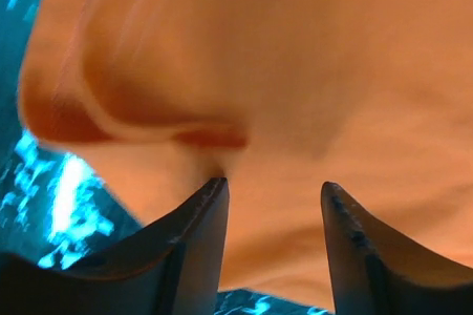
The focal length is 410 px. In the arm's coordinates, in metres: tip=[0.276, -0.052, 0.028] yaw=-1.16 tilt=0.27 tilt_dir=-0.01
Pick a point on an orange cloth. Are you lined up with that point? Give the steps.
Orange cloth: pixel (400, 43)
Where the gripper would land: (269, 161)
Offset right in the image ≈ 0.044 m
Offset up in the image ≈ 0.049 m
Image right, in the arm's axes = (cos(yaw), sin(yaw)) = (cos(-1.16), sin(-1.16)) = (0.399, -0.917)
Image up, in the arm's axes = (-sin(yaw), cos(yaw)) = (0.917, 0.399)
Move = offset right × image right + offset up × image up = 0.044 × (0.399, -0.917) + 0.049 × (0.917, 0.399) = (0.062, -0.021) m
Target = tip + move = (0.276, -0.052) + (0.062, -0.021) = (0.338, -0.073) m
Distance to move = √(0.062² + (-0.021)²) = 0.065 m
Lined up (within 0.02 m)? 0.065 ≥ 0.02, so no
